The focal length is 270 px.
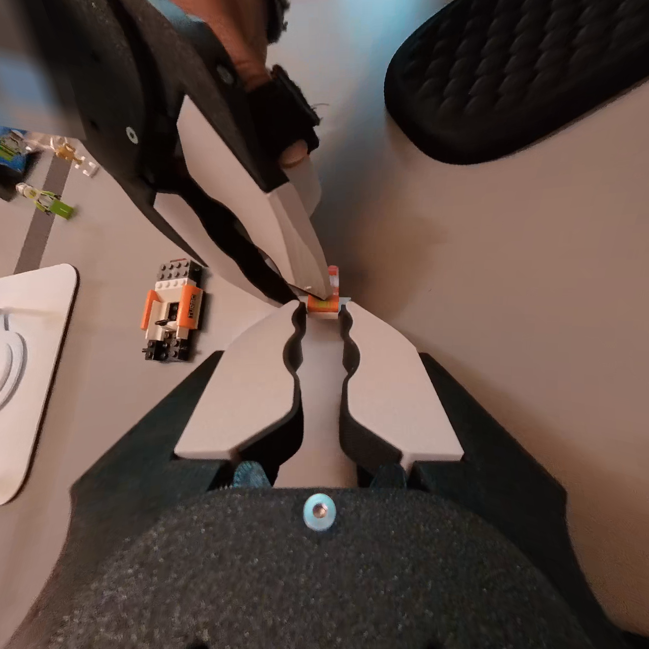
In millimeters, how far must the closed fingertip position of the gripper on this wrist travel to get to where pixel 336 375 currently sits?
51

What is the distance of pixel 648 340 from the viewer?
0.419ft

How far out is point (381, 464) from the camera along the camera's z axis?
0.068 meters

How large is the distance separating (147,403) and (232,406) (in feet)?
0.604

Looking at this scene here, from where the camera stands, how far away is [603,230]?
0.145m

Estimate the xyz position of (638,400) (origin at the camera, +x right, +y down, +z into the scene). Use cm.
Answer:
(14.3, 3.4, 12.4)

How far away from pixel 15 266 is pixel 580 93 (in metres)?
0.552

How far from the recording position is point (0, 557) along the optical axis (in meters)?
0.219

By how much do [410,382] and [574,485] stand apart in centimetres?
11.1

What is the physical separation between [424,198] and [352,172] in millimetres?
60

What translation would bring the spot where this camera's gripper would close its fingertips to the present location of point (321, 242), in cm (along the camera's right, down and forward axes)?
(-0.1, -5.1, 5.7)

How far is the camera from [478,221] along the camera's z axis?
16.8 cm

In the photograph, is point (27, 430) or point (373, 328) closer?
point (373, 328)

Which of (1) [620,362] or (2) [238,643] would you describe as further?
(1) [620,362]

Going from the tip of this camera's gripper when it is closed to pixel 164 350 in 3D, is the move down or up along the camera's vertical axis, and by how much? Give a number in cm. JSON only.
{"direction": "down", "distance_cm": 3.0}

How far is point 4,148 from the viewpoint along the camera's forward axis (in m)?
0.362

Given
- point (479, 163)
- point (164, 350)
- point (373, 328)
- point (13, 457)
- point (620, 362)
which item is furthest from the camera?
point (13, 457)

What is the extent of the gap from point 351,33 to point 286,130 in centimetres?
23.2

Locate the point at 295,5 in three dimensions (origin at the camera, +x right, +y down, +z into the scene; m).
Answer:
(-0.031, -0.335, 0.286)

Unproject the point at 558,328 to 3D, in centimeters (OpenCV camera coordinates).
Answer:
(12.1, 0.2, 14.1)

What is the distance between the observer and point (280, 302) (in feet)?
0.490

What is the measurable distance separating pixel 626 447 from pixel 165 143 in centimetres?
24.6

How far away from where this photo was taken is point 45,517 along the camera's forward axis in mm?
215

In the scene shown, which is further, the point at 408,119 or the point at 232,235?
the point at 408,119

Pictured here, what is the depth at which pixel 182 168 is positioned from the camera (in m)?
0.135

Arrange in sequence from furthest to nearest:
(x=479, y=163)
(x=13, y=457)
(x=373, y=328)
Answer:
1. (x=13, y=457)
2. (x=479, y=163)
3. (x=373, y=328)

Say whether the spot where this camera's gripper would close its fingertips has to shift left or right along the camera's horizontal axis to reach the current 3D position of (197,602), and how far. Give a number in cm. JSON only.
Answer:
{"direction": "left", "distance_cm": 1.7}
